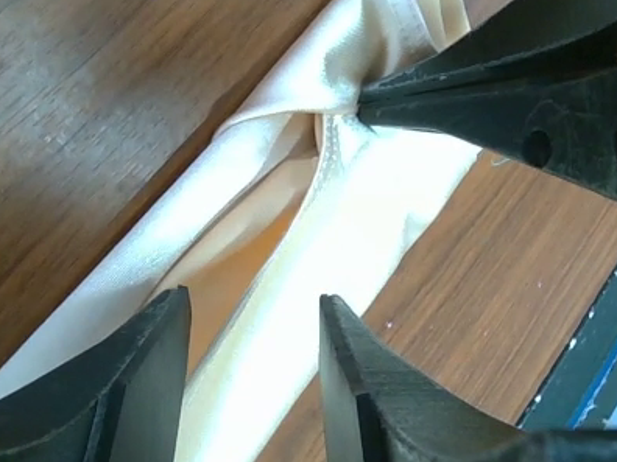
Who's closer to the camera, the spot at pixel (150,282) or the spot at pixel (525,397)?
the spot at pixel (150,282)
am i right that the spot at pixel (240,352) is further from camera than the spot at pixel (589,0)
yes
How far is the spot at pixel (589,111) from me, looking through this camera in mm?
around 106 mm
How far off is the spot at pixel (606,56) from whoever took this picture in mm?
around 110 mm
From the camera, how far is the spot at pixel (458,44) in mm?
around 147 mm
